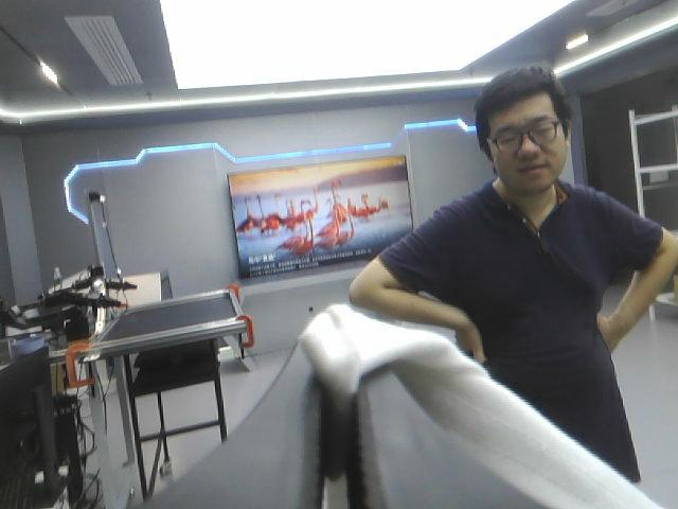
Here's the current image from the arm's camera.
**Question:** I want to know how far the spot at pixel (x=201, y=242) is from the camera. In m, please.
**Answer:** Roughly 4.772m

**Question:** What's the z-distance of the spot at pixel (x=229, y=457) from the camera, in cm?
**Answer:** Roughly 7.0cm

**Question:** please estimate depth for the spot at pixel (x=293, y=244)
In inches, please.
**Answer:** Roughly 193.6in

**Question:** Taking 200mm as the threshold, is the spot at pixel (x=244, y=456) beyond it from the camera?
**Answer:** No

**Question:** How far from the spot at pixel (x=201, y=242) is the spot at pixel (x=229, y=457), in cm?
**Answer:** Roughly 485.2cm

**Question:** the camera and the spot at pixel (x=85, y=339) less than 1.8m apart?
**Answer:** No

